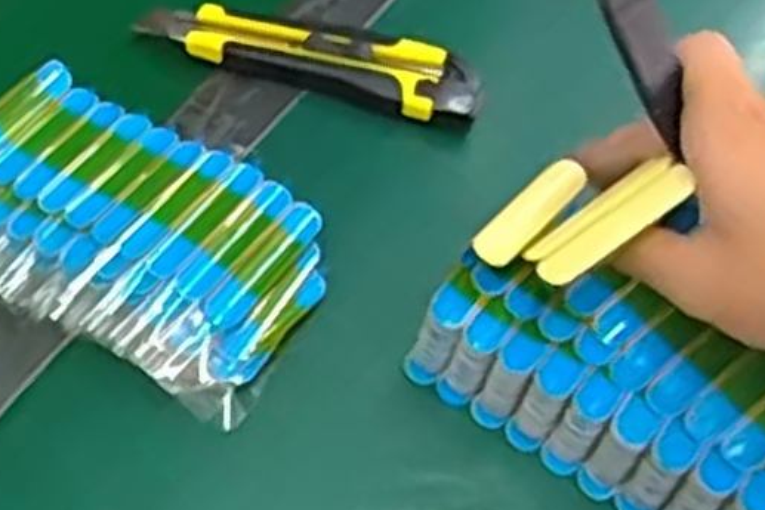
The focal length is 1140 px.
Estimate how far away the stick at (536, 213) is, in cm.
45.2
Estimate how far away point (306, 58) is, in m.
0.54
